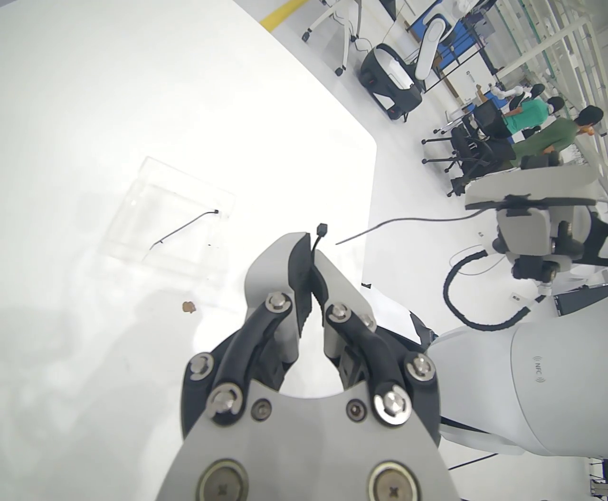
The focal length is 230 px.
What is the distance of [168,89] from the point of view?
288mm

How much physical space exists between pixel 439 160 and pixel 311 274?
125.38 inches

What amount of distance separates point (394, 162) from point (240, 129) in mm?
2182

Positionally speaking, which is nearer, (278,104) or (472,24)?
(278,104)

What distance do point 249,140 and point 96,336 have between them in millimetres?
309

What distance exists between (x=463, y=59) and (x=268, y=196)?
5.54m

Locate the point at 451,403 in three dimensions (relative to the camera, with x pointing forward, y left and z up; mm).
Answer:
(402, -263, -283)

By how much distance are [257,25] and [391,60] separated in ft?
7.35

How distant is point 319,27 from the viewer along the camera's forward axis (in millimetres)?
2070

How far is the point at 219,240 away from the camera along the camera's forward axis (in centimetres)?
27.5

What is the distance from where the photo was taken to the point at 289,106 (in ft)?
1.42

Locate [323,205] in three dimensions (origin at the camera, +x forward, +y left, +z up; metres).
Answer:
(0.410, -0.026, 0.082)

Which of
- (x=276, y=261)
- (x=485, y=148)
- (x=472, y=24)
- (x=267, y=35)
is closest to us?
(x=276, y=261)

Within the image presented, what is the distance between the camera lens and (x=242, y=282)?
27.8 centimetres

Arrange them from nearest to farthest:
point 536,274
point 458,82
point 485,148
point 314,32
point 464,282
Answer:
point 536,274, point 314,32, point 464,282, point 485,148, point 458,82

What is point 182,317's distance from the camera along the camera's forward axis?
0.23 m

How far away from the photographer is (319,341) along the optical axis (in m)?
0.32

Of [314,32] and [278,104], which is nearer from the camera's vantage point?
[278,104]

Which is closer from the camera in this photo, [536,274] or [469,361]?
[536,274]

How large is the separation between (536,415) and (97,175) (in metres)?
0.64

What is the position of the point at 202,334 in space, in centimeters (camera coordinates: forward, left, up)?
(23.5, 11.2, -8.8)

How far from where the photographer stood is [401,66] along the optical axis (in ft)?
6.89

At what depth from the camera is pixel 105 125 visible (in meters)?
0.23
